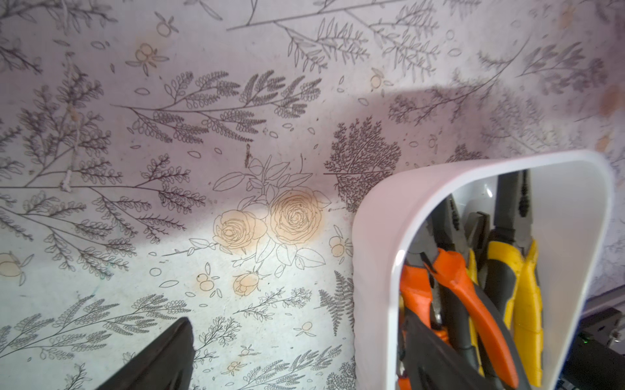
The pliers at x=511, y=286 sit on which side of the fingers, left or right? right
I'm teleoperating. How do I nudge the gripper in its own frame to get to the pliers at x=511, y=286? right 14.1 cm, then down 2.8 cm, then forward 4.7 cm
